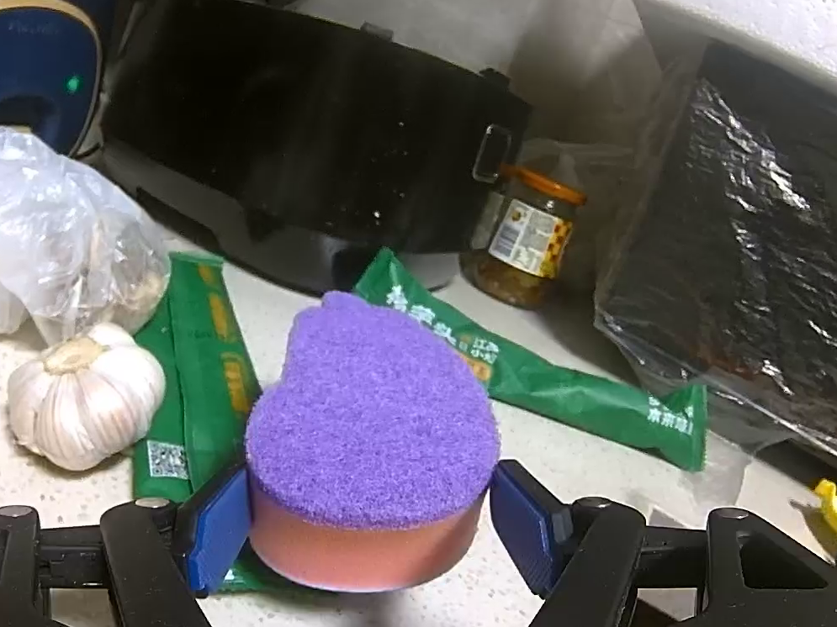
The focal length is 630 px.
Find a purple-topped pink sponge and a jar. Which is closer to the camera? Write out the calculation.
Purple-topped pink sponge: at (331, 492), depth ~ 12.3 cm
Jar: at (513, 261), depth ~ 52.7 cm
Comparison: 12.3 < 52.7
Closer: purple-topped pink sponge
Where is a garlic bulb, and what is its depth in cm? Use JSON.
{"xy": [87, 397], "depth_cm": 17.1}
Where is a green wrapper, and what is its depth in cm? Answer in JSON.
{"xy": [620, 413], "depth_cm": 34.5}
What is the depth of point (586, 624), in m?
0.065
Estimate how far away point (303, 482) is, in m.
0.125
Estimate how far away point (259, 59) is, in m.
0.359
